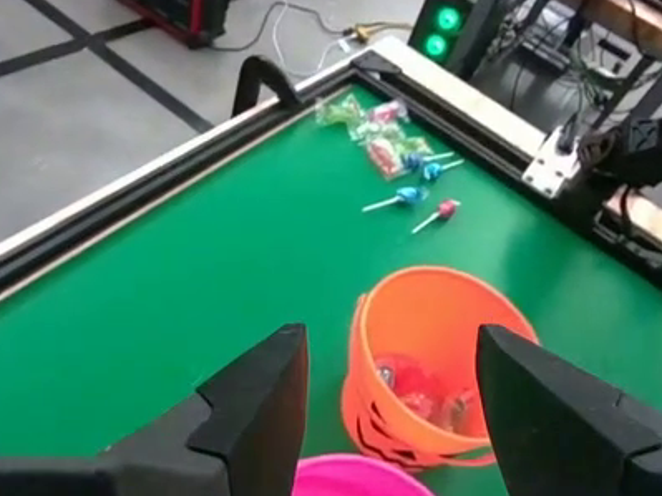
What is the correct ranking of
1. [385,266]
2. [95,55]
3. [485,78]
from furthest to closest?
[485,78] > [95,55] > [385,266]

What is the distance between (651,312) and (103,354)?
619 mm

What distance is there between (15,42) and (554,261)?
2.121 metres

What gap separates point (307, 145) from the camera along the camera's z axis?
67.7cm

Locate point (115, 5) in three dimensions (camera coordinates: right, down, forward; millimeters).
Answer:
(-920, -1035, 2337)

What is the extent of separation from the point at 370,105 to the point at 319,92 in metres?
0.077

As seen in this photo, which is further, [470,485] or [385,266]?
[385,266]

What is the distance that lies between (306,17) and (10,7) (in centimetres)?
129.6

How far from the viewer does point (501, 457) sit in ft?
0.298

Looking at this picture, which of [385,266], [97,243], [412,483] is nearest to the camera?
[412,483]

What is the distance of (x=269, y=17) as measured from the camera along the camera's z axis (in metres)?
2.640

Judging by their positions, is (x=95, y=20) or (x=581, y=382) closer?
(x=581, y=382)

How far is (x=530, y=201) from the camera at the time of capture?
2.384 ft

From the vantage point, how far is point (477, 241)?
0.647 meters

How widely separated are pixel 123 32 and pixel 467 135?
75.94 inches

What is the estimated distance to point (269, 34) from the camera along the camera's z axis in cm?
253.9

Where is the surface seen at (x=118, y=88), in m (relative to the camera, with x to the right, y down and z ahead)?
(-0.776, -0.583, 2.001)

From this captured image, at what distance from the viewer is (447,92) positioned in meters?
0.839

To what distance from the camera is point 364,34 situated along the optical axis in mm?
2758

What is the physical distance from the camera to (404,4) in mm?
3163

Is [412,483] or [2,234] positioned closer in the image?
[412,483]

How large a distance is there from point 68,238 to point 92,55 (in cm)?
187.6

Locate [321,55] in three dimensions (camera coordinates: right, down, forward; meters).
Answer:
(-0.044, -0.905, 2.550)
